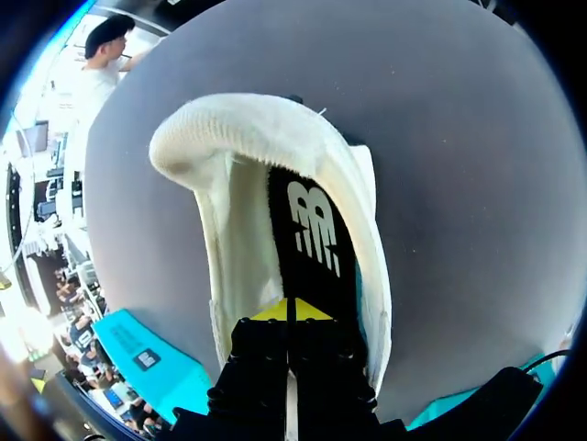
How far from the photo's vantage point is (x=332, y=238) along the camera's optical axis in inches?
4.22

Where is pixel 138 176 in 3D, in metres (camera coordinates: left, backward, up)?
(0.243, -0.228, 0.075)

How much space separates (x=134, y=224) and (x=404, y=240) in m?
0.376

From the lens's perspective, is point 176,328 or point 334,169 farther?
point 176,328

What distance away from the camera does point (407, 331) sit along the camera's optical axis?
143 mm

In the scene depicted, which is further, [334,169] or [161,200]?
[161,200]

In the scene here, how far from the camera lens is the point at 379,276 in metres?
0.064

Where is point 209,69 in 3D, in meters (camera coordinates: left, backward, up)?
(0.098, -0.160, 0.185)

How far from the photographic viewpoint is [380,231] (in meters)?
0.139

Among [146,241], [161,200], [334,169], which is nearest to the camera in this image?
[334,169]

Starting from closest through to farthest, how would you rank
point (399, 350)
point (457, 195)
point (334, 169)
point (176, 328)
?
point (334, 169) < point (457, 195) < point (399, 350) < point (176, 328)

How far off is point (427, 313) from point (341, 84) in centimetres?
21.6

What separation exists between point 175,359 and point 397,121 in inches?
18.92

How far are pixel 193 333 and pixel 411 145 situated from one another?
1.194 feet

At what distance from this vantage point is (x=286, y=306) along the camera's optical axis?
0.306ft

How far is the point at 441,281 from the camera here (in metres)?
0.127

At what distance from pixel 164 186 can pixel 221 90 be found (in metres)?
0.136

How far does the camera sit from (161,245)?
228mm

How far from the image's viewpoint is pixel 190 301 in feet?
0.749

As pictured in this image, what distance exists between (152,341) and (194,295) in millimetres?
255

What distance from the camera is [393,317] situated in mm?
146

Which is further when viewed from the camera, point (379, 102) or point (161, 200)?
point (161, 200)

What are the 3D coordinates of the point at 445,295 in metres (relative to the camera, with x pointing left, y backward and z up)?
(-0.139, -0.127, -0.064)
